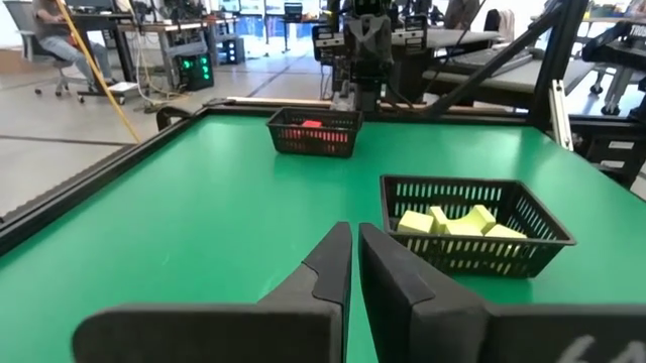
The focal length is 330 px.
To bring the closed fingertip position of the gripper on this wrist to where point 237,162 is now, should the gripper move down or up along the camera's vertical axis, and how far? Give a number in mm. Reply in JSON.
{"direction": "up", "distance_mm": 54}

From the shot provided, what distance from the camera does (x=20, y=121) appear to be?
325.7 cm

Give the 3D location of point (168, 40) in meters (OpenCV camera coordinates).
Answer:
(-1.872, -1.711, 3.850)

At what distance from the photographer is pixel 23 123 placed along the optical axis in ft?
10.497

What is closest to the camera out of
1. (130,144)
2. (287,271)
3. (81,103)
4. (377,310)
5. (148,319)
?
(148,319)

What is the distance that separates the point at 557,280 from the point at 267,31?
5210 mm

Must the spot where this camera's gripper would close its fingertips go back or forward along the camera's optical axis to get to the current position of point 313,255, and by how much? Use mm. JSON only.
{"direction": "back", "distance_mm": 29}

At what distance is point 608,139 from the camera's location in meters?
0.680

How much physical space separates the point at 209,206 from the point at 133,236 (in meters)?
0.089

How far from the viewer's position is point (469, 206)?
36.2 centimetres

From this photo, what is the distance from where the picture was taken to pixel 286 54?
5223 millimetres

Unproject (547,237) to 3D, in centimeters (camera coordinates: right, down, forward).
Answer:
(19.7, 4.7, 28.7)

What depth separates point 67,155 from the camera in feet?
8.380

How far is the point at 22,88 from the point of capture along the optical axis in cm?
439.2

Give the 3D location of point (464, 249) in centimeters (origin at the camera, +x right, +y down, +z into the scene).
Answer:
(11.9, 5.6, 27.9)

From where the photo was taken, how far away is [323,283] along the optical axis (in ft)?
0.216

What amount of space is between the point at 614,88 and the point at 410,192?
4275 mm

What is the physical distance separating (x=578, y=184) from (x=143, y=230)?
578 mm

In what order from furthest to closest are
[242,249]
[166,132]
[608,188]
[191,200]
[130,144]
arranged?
1. [130,144]
2. [166,132]
3. [608,188]
4. [191,200]
5. [242,249]

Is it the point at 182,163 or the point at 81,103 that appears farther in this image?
the point at 81,103

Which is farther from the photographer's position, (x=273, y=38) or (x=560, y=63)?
(x=273, y=38)

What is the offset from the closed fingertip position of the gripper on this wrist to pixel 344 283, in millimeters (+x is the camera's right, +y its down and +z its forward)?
(-6, 2, -41)

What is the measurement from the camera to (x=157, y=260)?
1.043 feet

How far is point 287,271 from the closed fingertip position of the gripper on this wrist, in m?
0.213

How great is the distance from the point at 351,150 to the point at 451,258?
283 mm

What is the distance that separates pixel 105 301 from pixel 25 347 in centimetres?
5.3

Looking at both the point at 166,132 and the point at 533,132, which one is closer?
the point at 166,132
